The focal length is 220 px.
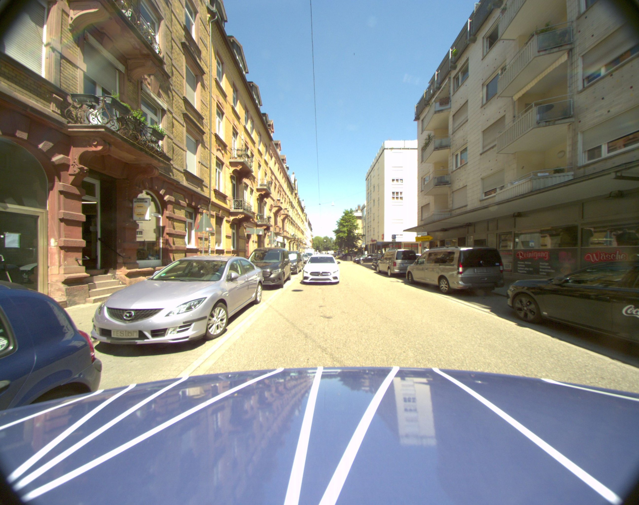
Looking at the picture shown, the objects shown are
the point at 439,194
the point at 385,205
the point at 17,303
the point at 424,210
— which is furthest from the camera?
the point at 385,205

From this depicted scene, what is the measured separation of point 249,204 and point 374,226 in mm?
27671

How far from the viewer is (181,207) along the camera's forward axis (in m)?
10.4

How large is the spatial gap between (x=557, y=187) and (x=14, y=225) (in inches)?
656

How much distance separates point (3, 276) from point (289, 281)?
898 centimetres

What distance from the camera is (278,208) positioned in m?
29.9

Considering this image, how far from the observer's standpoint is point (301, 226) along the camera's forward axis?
65765 millimetres

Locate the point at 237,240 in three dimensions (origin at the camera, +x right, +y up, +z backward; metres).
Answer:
(-6.51, 1.12, -17.42)

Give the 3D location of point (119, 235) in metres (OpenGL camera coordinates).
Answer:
(-6.46, 0.62, -7.21)

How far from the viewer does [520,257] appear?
11.0 m

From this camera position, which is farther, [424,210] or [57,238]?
[424,210]

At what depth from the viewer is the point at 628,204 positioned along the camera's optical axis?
7.16 m

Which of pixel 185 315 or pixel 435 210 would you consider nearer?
pixel 185 315

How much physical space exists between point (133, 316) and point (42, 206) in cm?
496

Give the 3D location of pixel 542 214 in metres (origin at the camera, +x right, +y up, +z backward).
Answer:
(9.87, 1.78, -9.97)

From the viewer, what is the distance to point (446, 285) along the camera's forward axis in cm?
846

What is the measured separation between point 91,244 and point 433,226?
18.7 meters

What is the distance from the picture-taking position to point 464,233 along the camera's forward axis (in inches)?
609

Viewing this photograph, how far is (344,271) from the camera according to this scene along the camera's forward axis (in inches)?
760

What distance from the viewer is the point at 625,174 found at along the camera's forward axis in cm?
572

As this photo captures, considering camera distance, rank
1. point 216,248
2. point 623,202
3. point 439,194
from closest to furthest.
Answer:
point 623,202 → point 216,248 → point 439,194

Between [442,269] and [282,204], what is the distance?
86.5 feet

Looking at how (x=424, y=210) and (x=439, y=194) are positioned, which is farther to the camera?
(x=424, y=210)
